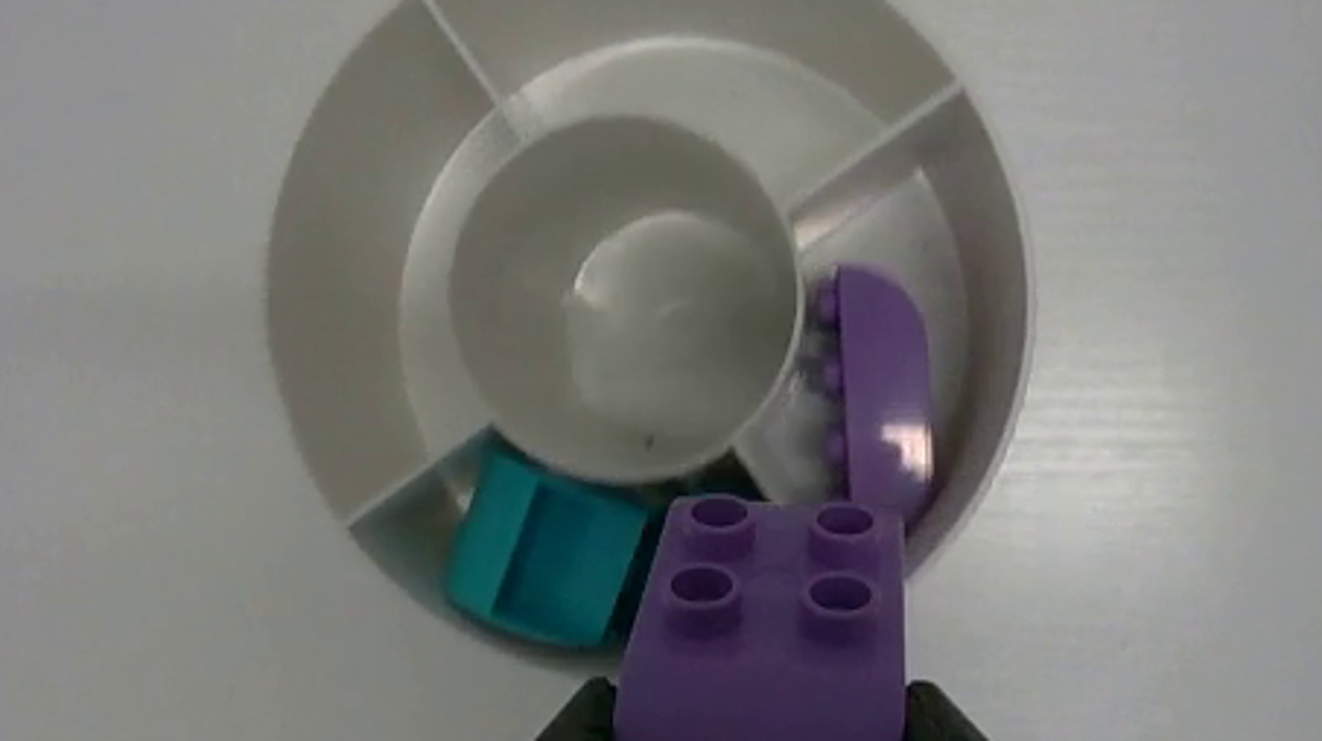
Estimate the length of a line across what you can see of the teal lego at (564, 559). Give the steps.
Actual span ≈ 3.6 cm
Edge pixels: (459, 524), (628, 580)
Apparent span = √((628 - 459)² + (580 - 524)²) = 178 px
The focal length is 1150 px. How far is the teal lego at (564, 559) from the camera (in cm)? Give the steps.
Distance from the camera = focal length · actual span / apparent span = 1150 · 3.6 / 178 = 23.3 cm
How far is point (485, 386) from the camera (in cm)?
19.9
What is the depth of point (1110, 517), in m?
0.313
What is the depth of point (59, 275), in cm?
31.2
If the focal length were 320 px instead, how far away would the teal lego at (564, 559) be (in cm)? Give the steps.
Distance from the camera = focal length · actual span / apparent span = 320 · 3.6 / 178 = 6.5 cm
